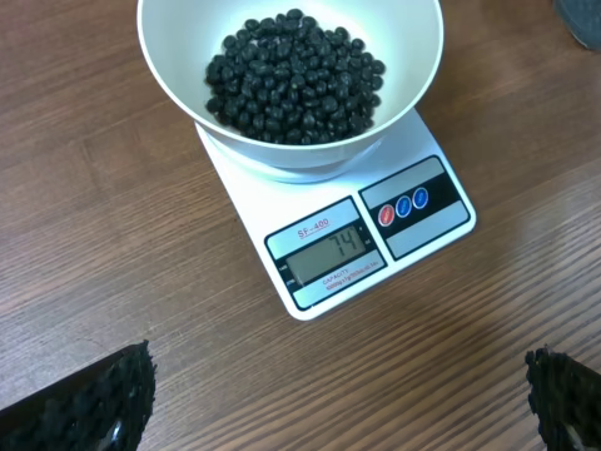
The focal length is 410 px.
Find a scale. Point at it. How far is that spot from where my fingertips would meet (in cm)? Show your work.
Where the fingertips would meet: pixel (348, 370), depth ≈ 9.5 cm
Scale: pixel (346, 221), depth ≈ 28.0 cm
Ahead = object depth − fingertip depth = 28.0 − 9.5 = 18.5 cm
Right of the fingertips ≈ -0.3 cm
Down from the fingertips ≈ -3.7 cm
Distance = √(ahead² + right² + down²) = √(18.5² + (-0.3)² + (-3.7)²) = 18.9 cm
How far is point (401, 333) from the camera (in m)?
0.285
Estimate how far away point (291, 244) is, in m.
0.271
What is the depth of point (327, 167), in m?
0.252
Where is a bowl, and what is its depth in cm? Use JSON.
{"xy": [184, 25], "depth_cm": 25.1}
